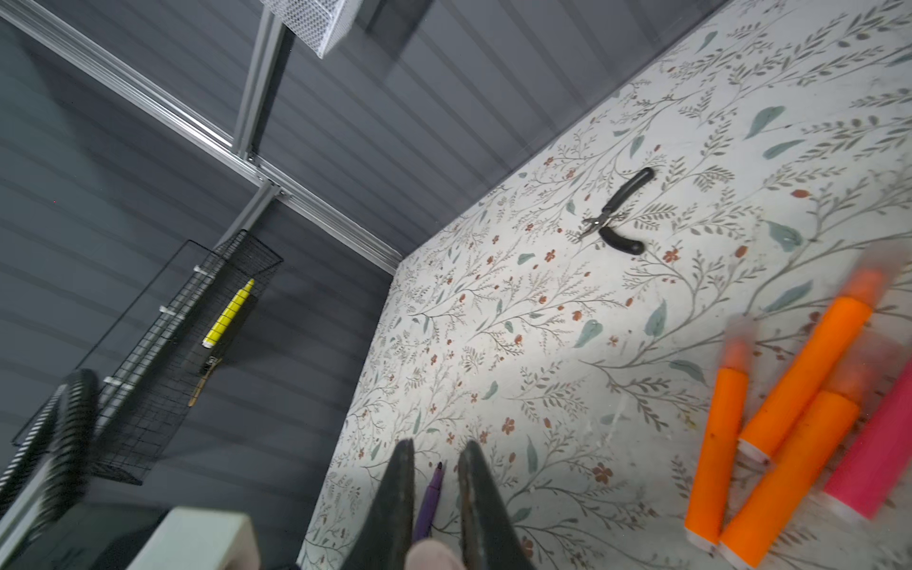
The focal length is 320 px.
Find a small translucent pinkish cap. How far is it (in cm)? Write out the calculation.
Pixel: (742, 327)
Opposite edges: (735, 369), (743, 315)
Size in the image = √((743 - 735)² + (369 - 315)²) = 55 px
True size ≈ 3.8 cm
Depth = focal length × true size / size in the image = 320 × 3.8 / 55 = 22.1 cm
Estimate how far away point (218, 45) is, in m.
0.59
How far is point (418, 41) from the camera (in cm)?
51.7
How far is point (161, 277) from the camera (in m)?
0.61
